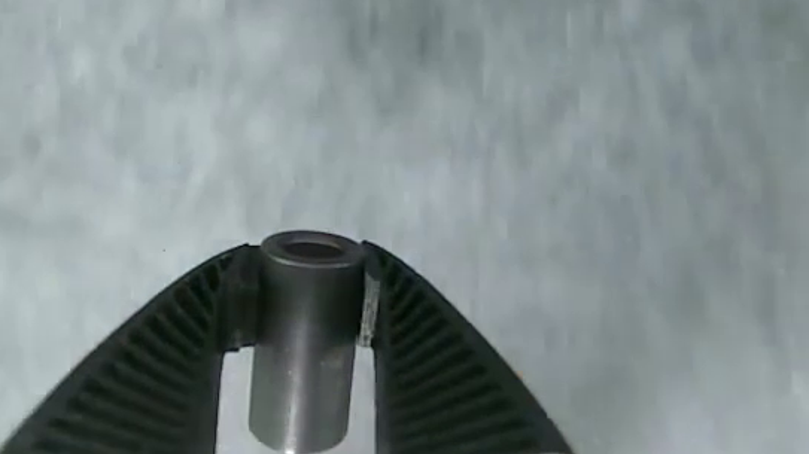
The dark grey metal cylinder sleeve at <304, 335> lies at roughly 11.6 cm from the camera.
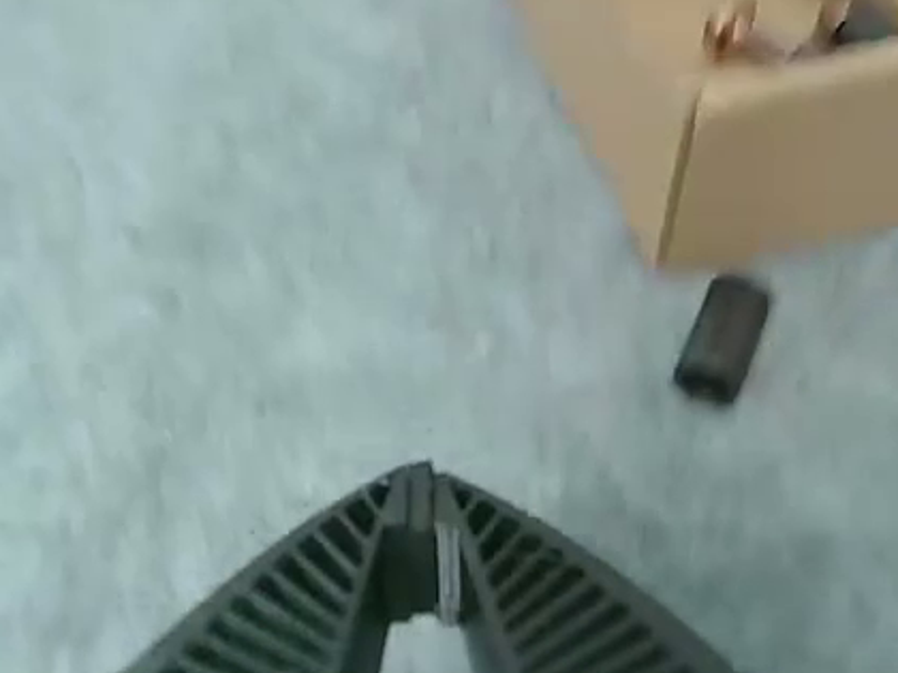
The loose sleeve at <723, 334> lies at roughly 25.8 cm from the camera.
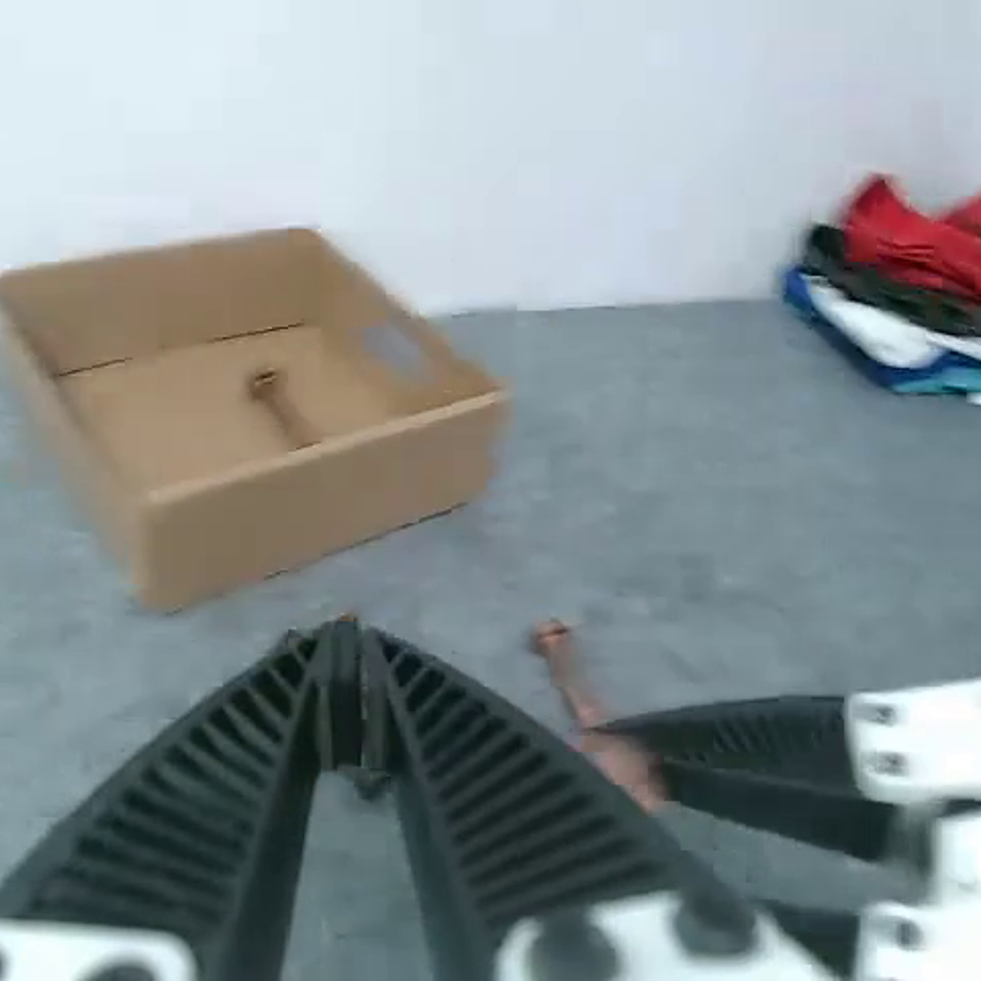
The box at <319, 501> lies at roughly 40.0 cm from the camera.
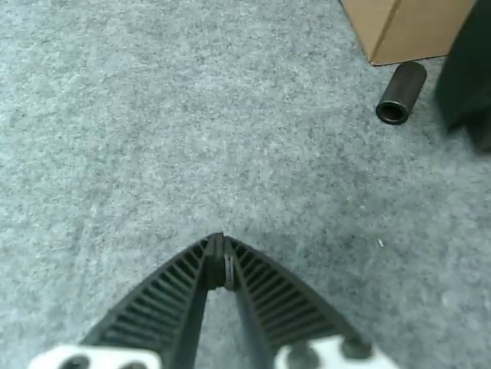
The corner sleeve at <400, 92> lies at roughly 19.3 cm from the camera.
